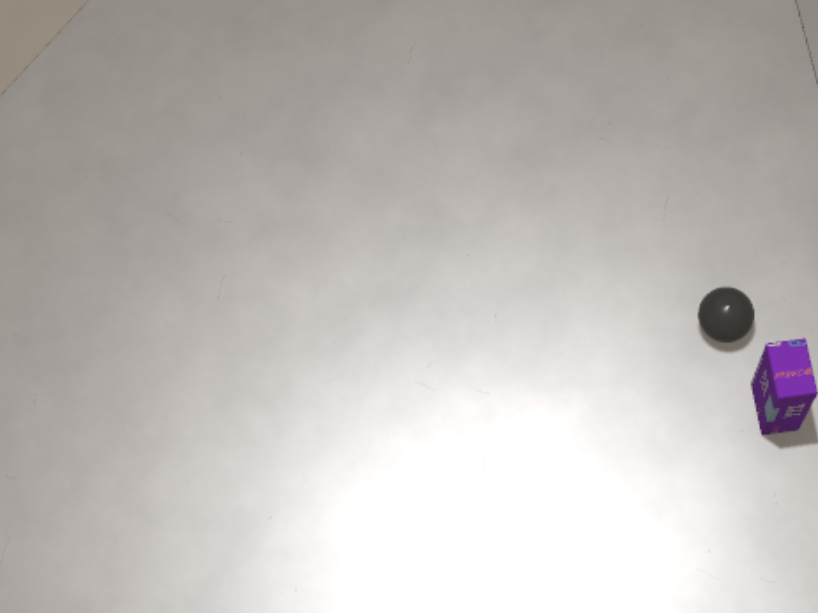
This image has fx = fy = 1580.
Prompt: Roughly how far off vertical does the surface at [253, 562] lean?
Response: Roughly 90 degrees

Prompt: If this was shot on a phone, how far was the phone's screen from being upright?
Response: Roughly 69 degrees

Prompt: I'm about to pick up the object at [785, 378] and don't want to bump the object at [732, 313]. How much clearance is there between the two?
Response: Roughly 1.1 inches

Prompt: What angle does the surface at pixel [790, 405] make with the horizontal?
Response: Roughly 90 degrees

